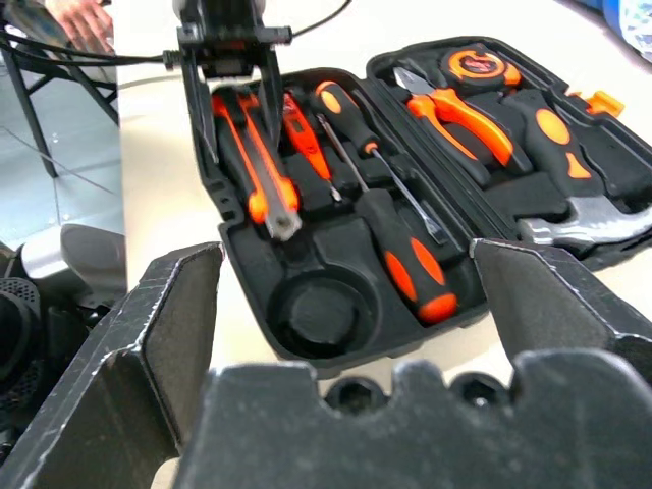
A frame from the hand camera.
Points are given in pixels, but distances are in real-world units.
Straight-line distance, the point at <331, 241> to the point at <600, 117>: 9.0in.
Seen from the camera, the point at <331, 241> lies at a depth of 9.3in.
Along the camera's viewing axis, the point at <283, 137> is 11.7in out.
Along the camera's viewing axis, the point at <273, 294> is 8.6in out.
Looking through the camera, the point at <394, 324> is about 8.0in away.
